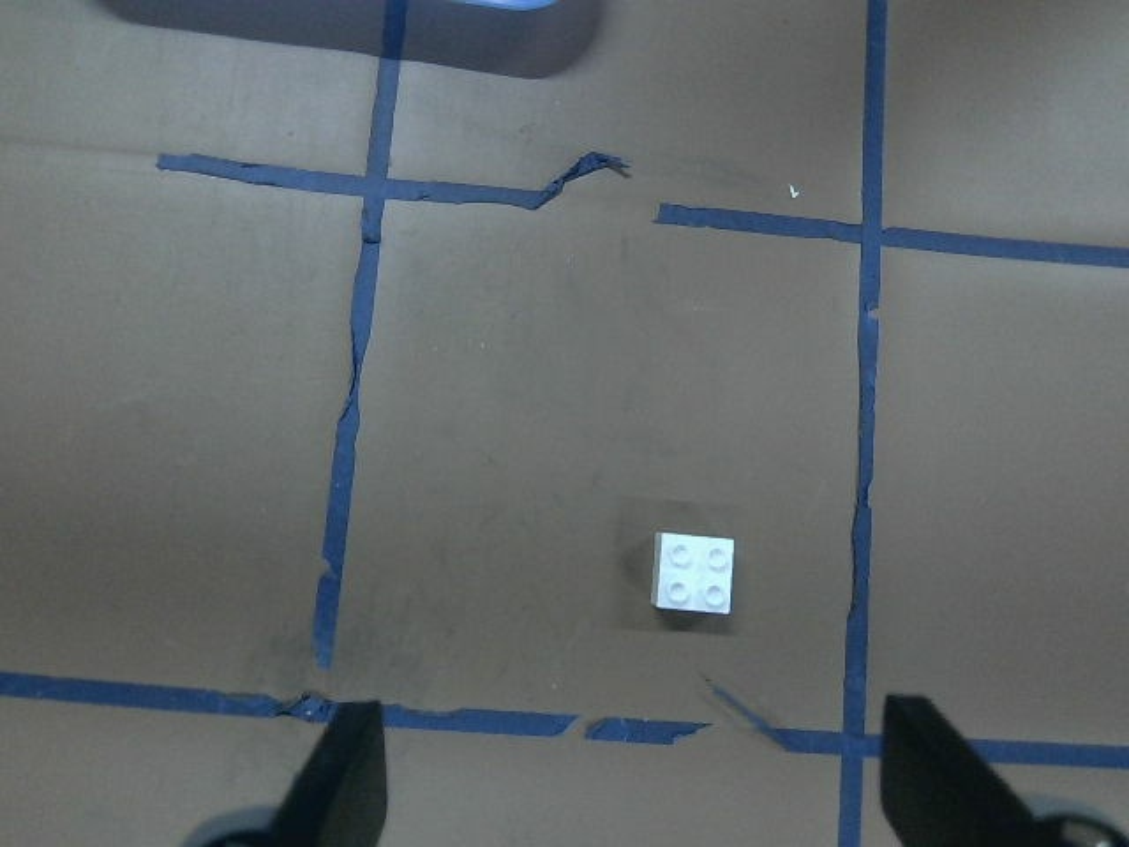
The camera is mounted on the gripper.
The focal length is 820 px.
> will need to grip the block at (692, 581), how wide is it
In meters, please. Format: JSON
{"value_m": 0.034}
